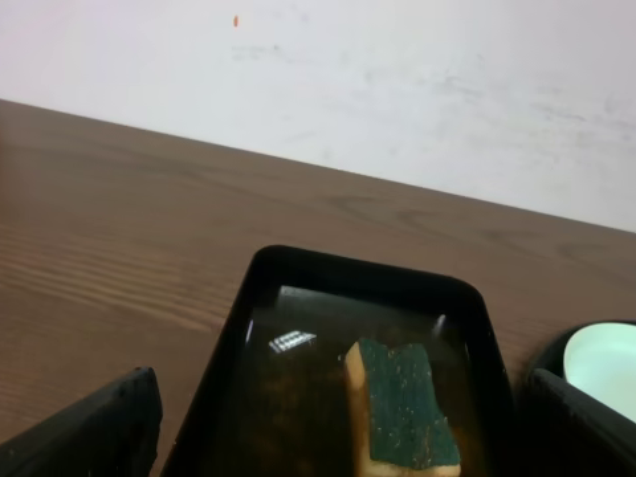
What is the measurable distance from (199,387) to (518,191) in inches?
20.09

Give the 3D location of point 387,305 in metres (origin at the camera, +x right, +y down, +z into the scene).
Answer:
(0.060, 0.057, 0.366)

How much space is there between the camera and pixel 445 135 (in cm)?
56.0

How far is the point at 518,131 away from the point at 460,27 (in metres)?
0.152

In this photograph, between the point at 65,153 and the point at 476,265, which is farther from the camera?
the point at 65,153

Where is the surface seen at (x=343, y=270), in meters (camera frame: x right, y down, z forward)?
(0.022, 0.027, 0.356)

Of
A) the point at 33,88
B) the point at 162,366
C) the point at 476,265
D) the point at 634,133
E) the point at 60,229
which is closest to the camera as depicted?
the point at 162,366

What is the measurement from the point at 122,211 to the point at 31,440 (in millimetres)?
411

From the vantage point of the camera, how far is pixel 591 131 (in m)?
0.529

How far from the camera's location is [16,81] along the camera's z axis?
0.617m

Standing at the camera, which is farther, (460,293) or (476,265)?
(476,265)

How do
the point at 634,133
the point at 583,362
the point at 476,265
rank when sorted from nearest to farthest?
the point at 583,362 < the point at 476,265 < the point at 634,133

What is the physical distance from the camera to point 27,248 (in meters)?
0.372

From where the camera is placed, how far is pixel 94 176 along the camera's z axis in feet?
1.615

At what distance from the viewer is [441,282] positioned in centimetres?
34.9

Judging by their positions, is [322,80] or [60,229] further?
[322,80]

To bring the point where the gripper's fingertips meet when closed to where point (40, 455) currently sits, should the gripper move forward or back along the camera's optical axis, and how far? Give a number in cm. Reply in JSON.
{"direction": "back", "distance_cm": 3.4}

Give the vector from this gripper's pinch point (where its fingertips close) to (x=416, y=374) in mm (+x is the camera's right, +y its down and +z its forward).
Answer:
(59, 54, 178)

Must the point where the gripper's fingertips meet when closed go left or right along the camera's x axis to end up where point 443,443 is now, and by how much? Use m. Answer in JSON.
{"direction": "right", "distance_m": 0.065}

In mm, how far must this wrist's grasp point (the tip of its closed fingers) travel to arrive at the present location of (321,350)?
226

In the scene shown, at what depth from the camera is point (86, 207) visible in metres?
0.438

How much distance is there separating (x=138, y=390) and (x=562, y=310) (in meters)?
0.425

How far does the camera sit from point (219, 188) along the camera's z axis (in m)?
0.512

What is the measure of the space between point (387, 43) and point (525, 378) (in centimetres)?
40.0

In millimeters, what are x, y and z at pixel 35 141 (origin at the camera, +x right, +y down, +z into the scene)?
(-346, -119, 543)

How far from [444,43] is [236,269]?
0.362 m

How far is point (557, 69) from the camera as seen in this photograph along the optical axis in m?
0.499
